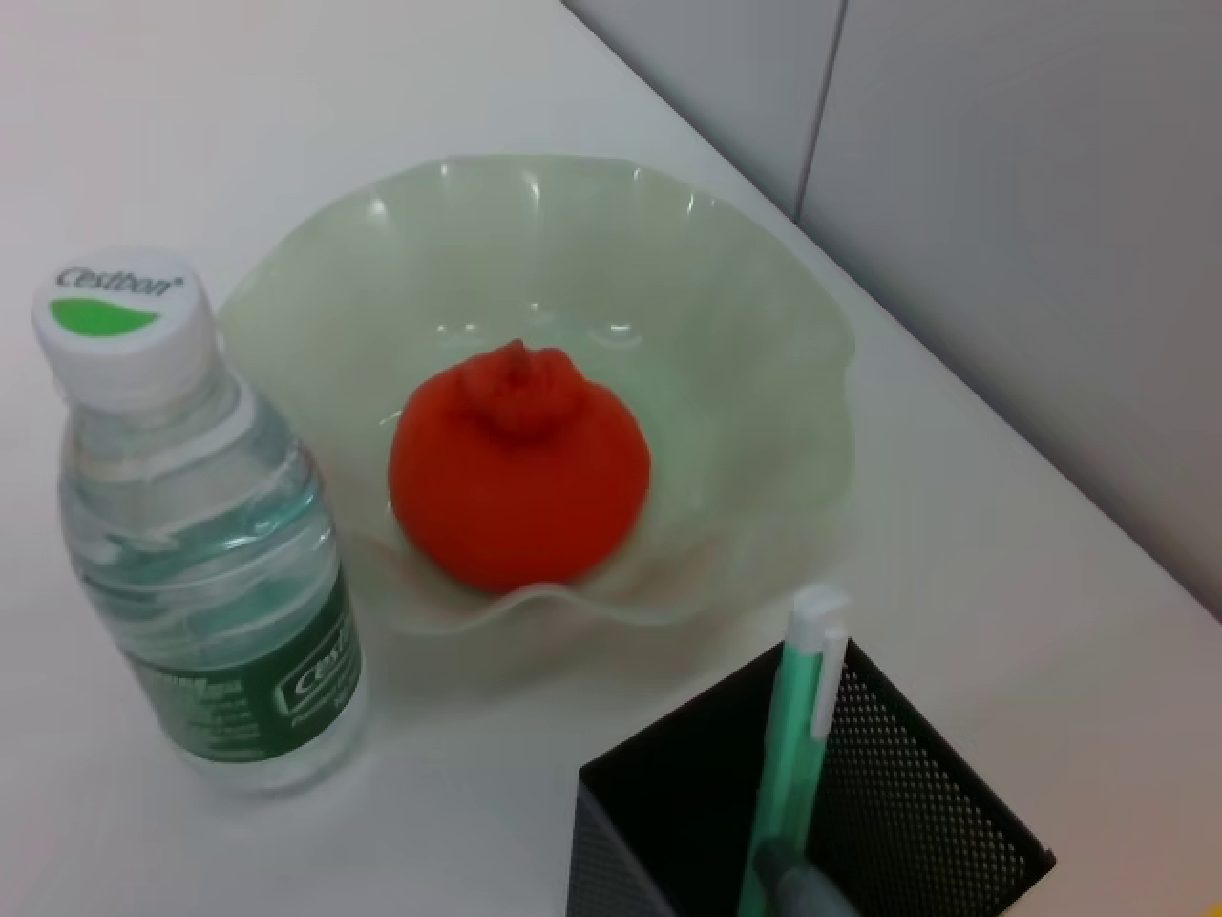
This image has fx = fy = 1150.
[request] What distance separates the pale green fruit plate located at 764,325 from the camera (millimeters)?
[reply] Its depth is about 436 mm.
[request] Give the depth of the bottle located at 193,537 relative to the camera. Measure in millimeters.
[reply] I'd estimate 255 mm.
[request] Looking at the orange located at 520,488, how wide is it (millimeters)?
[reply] Probably around 83 mm.
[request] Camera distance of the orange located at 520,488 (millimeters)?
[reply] Its depth is about 367 mm.
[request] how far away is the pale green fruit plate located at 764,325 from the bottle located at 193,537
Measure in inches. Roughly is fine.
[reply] Approximately 10 in.
